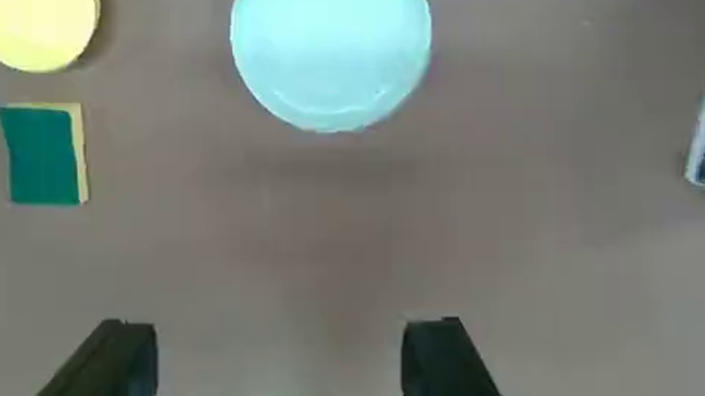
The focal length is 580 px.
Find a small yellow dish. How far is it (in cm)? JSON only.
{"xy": [29, 2], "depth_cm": 53.7}
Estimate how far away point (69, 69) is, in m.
0.561
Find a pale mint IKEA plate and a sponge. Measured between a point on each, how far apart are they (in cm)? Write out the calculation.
Pale mint IKEA plate: pixel (331, 18), depth ≈ 54.2 cm
Sponge: pixel (42, 133), depth ≈ 57.7 cm
Gap across the image ≈ 30.9 cm
Depth gap = 57.7 − 54.2 = 3.5 cm
Straight-line distance = √(gap across the image² + depth gap²) = √(30.9² + 3.5²) = 31.1 cm
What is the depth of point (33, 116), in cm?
57.2
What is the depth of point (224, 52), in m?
0.555
